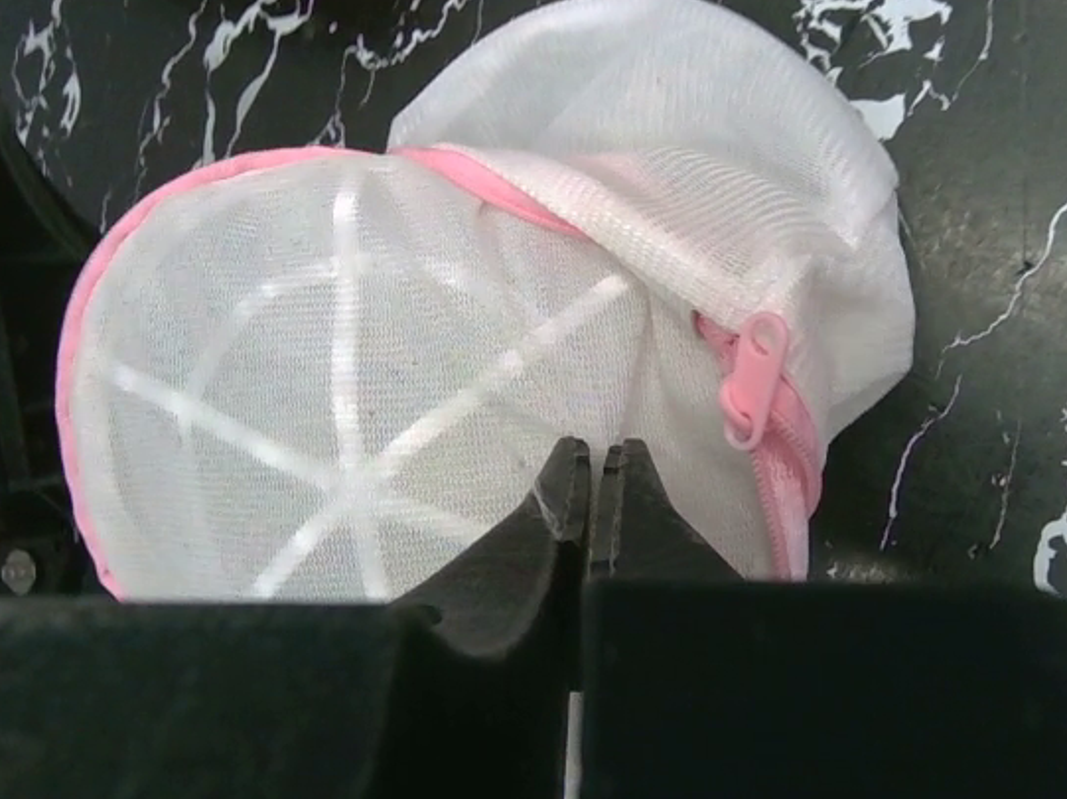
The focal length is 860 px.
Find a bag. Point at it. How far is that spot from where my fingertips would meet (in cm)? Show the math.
Where the fingertips would meet: pixel (601, 459), depth: about 14.9 cm
Bag: pixel (600, 269), depth: about 15.7 cm
Forward = object depth - fingertip depth = 15.7 - 14.9 = 0.8 cm
Right of the fingertips: about -0.1 cm
Down from the fingertips: about -3.4 cm
Straight-line distance = sqrt(forward^2 + right^2 + down^2) = sqrt(0.8^2 + (-0.1)^2 + (-3.4)^2) = 3.5 cm
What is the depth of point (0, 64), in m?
0.393
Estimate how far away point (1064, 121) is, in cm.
23.1
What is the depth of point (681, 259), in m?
0.150
